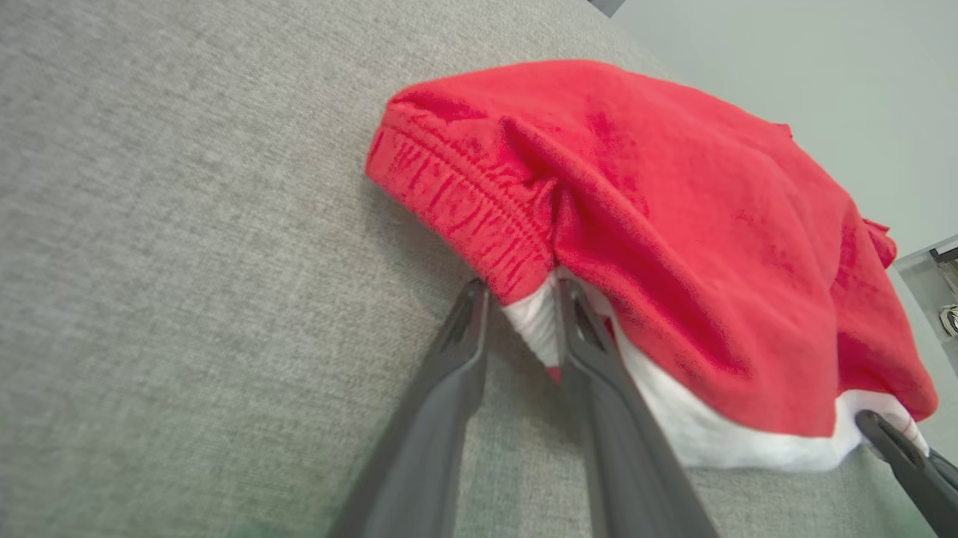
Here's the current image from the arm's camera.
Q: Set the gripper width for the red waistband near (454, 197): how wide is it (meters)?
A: about 0.020 meters
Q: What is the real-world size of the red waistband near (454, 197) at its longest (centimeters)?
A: about 5.6 centimeters
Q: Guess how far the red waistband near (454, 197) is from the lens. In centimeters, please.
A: about 10.1 centimeters
